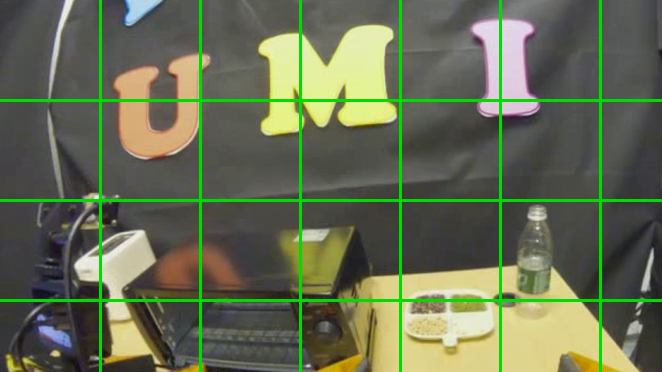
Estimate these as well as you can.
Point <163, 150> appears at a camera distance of 94.2 cm.
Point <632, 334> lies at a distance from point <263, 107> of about 140.4 cm.
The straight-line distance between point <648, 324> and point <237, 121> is 140.1 cm.
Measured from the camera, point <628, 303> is 79.3 cm away.
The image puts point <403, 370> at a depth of 46.1 cm.
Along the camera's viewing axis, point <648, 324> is 73.3 cm out.
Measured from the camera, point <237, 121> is 95.2 cm away.
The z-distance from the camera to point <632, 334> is 80.9 cm.
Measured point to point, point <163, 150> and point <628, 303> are 146.8 cm apart.
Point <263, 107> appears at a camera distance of 95.0 cm.
